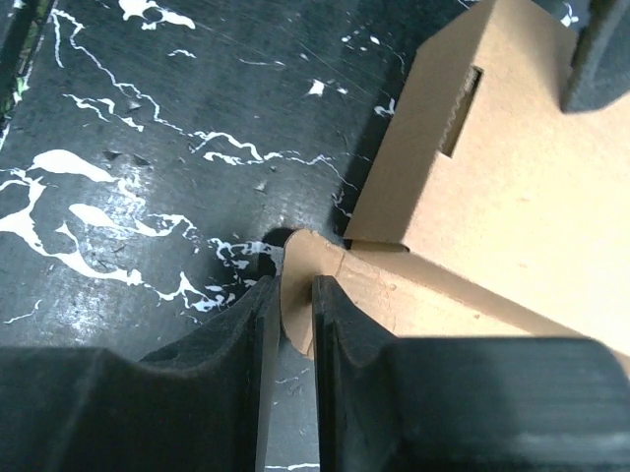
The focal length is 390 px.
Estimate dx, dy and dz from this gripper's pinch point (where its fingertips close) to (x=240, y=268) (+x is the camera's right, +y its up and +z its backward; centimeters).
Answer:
(-2.2, 0.5, -0.6)

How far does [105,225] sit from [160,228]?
0.063 ft

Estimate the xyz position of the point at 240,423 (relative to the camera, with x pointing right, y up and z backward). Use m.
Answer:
(-0.015, -0.036, -0.076)

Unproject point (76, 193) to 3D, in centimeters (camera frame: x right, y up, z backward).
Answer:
(-8.7, 1.7, -13.9)

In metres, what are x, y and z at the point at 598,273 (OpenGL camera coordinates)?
(0.099, -0.012, -0.134)

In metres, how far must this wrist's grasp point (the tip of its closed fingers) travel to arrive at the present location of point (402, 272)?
0.043

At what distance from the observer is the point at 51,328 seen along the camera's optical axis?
0.455 feet

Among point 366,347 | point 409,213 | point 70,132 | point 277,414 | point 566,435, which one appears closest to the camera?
point 566,435

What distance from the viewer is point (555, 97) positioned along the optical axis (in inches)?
4.96

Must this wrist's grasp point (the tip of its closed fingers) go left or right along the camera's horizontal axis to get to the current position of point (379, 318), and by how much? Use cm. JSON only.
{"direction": "right", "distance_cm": 3.5}

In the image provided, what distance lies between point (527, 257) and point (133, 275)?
13.9 cm

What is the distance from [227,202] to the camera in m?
0.153

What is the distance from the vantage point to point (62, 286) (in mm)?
139

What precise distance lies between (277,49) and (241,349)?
0.408ft

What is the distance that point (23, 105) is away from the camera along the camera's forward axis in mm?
134

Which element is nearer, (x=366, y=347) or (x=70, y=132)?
(x=366, y=347)

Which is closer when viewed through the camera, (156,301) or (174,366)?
(174,366)

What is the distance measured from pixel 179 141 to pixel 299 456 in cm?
13.9

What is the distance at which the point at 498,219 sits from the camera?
0.123m

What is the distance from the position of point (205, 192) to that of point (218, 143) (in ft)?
0.065

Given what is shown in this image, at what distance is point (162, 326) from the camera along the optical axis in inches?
5.84

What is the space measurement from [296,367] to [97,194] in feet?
0.337

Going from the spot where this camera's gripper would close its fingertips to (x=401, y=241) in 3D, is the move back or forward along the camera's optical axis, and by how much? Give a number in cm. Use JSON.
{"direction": "back", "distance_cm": 3.3}

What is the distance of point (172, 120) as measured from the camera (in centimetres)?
14.6

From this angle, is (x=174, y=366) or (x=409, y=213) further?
(x=409, y=213)

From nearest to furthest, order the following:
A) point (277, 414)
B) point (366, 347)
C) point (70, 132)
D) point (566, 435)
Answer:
point (566, 435)
point (366, 347)
point (70, 132)
point (277, 414)

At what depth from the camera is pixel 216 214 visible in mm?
152
